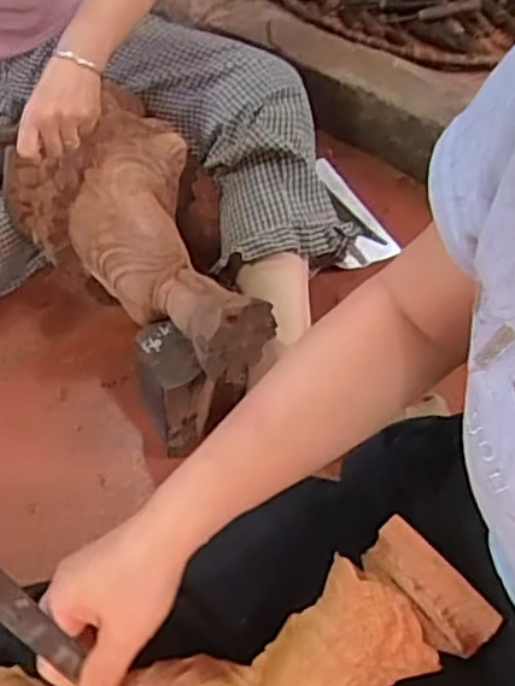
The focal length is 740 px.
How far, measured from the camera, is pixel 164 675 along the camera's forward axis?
489 mm

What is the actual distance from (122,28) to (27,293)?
1.192 ft

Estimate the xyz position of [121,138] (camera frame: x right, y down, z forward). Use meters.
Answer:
(-0.156, -0.234, 0.833)

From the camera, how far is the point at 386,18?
4.119 ft

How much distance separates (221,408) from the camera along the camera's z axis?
0.876 m

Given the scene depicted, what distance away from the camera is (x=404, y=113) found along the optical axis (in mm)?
1093

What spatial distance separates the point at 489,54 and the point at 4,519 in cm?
102.9

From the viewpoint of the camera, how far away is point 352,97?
44.63 inches

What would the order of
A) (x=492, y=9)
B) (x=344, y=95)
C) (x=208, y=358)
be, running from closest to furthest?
(x=208, y=358)
(x=344, y=95)
(x=492, y=9)

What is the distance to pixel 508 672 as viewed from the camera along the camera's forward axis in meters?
0.448

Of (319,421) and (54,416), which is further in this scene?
(54,416)

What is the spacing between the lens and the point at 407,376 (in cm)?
47.9

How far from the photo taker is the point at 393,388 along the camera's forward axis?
18.87 inches

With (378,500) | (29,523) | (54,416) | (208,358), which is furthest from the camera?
(54,416)

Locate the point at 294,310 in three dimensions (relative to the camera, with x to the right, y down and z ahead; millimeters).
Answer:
(44, -39, 885)

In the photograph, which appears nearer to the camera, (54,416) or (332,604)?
(332,604)

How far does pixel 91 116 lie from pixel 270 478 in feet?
1.542

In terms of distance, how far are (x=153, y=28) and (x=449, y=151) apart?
0.698 meters

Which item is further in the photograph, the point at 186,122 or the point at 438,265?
the point at 186,122

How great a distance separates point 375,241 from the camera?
1.035 m

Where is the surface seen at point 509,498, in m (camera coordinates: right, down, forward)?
(0.112, 0.069, 0.344)

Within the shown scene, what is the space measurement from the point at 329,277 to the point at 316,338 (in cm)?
51.4

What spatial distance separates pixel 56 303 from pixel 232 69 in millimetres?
370
